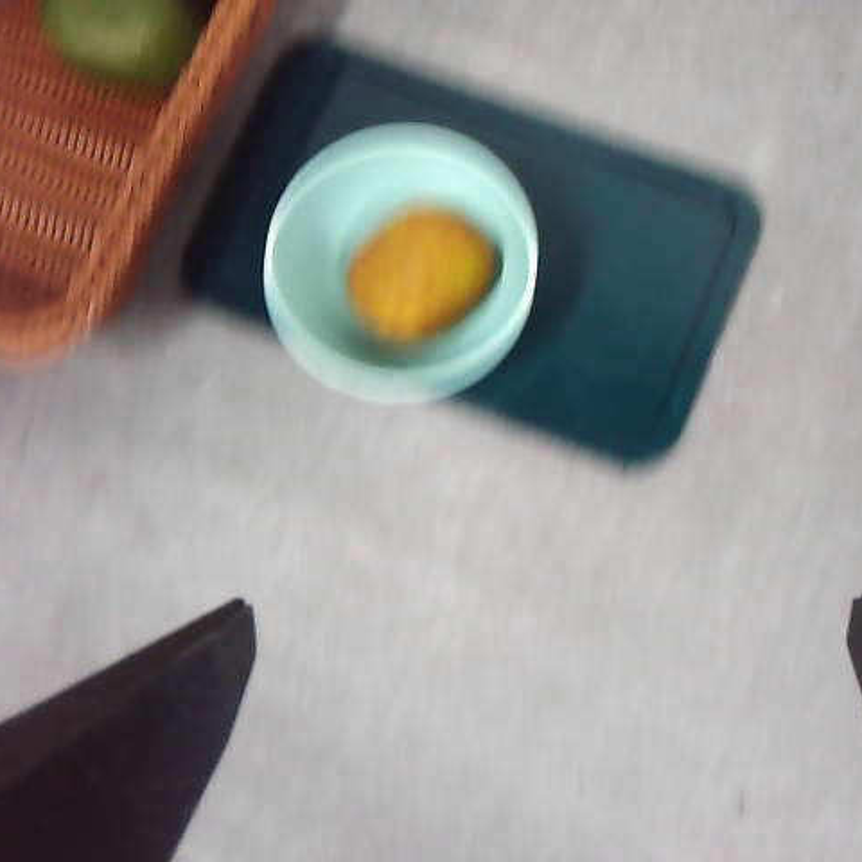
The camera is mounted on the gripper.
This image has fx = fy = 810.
[INFO] the teal bowl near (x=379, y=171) relative to gripper: Left: 0.08 metres, then up: 0.05 metres, then forward: 0.29 metres
[INFO] the dark tray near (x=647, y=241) left-right relation to gripper: Right
[INFO] depth at the dark tray: 0.41 metres
